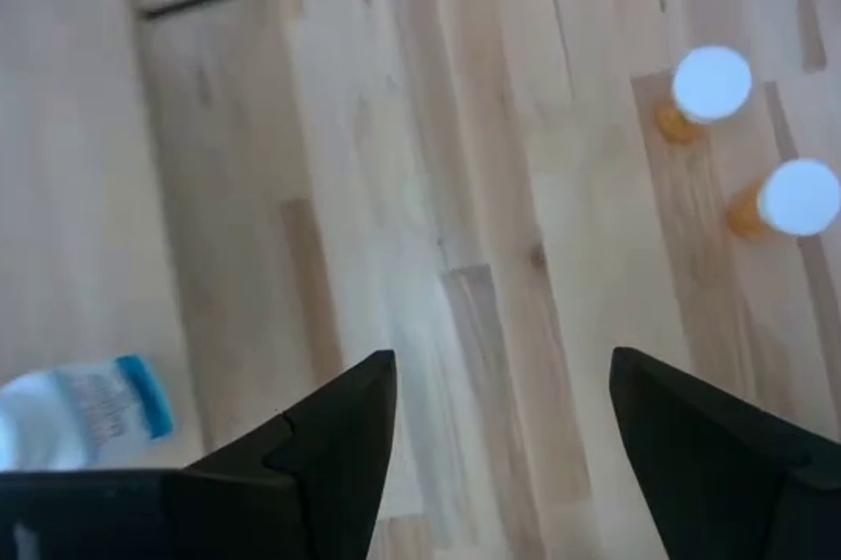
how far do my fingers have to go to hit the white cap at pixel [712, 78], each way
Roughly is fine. 15 cm right, then 7 cm up, then 24 cm forward
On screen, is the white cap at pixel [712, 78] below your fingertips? no
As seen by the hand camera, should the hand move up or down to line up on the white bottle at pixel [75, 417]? down
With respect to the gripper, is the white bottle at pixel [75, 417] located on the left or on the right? left
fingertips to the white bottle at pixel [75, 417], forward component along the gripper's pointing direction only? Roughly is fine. 8 cm
